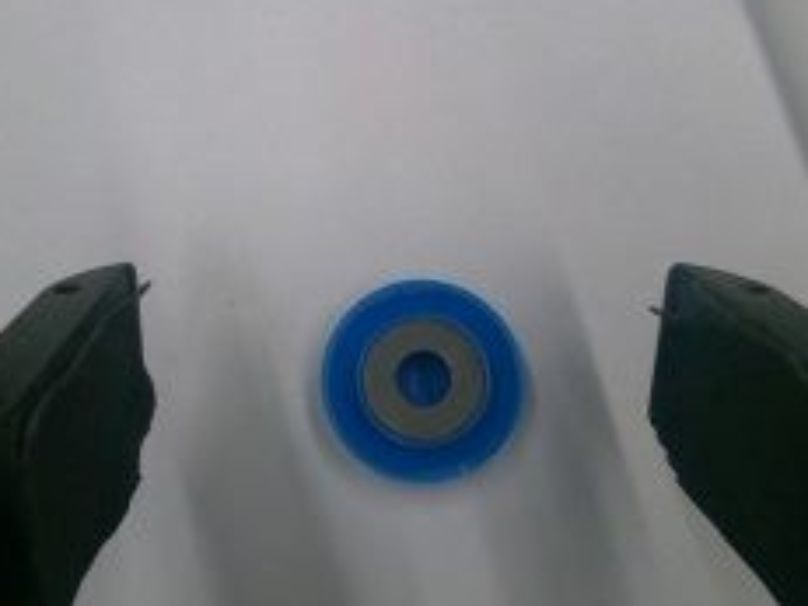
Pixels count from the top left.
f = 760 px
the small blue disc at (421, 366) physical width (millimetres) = 29
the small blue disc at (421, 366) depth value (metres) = 0.11
